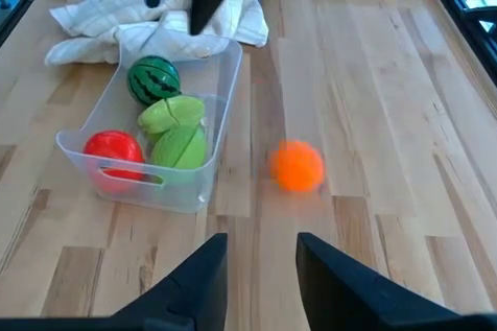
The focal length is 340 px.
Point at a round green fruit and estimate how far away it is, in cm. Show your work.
Position in the image: (152, 77)
Endpoints: (129, 87), (175, 70)
Size in the image = sqrt((175 - 129)^2 + (87 - 70)^2) = 49 px
Physical size: about 5.6 cm
Distance from the camera = focal length * physical size / size in the image = 340 * 5.6 / 49 = 38.9 cm
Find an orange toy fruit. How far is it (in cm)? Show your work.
Position in the image: (297, 163)
Endpoints: (271, 166), (323, 166)
Size in the image = 323 - 271 = 52 px
Physical size: about 5.3 cm
Distance from the camera = focal length * physical size / size in the image = 340 * 5.3 / 52 = 34.7 cm
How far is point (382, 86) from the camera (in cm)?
47.5
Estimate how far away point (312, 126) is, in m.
0.422
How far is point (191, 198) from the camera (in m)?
0.328
